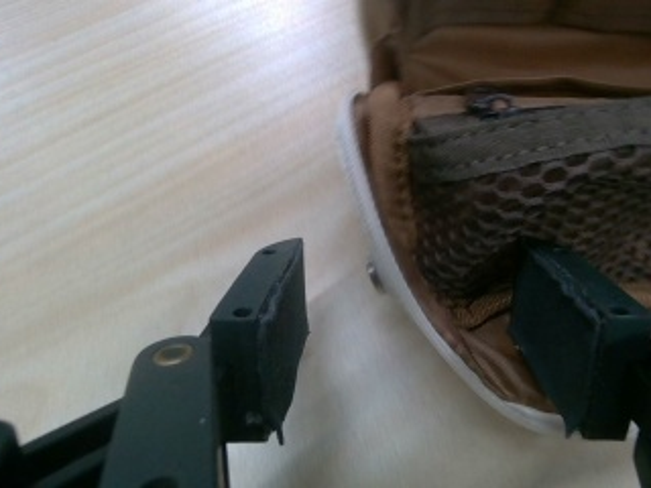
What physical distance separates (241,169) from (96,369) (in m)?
0.071

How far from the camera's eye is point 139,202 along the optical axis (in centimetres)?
14.5

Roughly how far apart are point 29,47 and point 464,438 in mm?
211

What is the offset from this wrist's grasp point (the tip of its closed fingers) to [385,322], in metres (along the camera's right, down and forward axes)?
(-0.004, 0.014, 0.007)

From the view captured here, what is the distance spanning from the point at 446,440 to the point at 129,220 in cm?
11.2

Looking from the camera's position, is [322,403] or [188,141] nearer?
[322,403]

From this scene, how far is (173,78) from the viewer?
0.558 feet

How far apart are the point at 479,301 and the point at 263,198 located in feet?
0.247

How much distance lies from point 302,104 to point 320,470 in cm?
11.6

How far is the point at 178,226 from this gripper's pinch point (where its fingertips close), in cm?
7.2

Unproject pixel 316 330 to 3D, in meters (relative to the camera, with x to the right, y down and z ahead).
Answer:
(-0.002, 0.023, 0.121)

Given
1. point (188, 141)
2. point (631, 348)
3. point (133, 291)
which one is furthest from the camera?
point (188, 141)

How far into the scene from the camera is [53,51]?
18.3 centimetres

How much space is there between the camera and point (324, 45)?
0.170 m

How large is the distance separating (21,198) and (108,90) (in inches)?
1.94

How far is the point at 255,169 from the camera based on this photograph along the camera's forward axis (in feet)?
0.481

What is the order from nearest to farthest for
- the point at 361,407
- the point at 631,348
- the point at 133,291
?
1. the point at 631,348
2. the point at 361,407
3. the point at 133,291

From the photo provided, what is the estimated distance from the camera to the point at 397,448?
0.345ft

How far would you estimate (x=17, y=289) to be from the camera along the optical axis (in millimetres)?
136

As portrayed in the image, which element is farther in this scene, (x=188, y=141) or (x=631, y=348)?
(x=188, y=141)

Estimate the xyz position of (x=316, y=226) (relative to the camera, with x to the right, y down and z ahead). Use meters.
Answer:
(-0.002, -0.005, 0.135)

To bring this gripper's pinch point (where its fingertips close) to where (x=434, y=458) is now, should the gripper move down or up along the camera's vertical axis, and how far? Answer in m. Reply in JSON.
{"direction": "down", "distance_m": 0.044}

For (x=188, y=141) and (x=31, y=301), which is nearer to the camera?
(x=31, y=301)

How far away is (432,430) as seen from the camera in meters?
0.106

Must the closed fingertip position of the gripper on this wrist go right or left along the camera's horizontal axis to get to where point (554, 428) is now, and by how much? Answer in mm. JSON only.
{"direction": "right", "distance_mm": 24}

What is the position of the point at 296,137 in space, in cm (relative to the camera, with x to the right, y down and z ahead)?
(-1.0, -3.6, 15.1)

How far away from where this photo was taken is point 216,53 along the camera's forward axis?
17.4cm
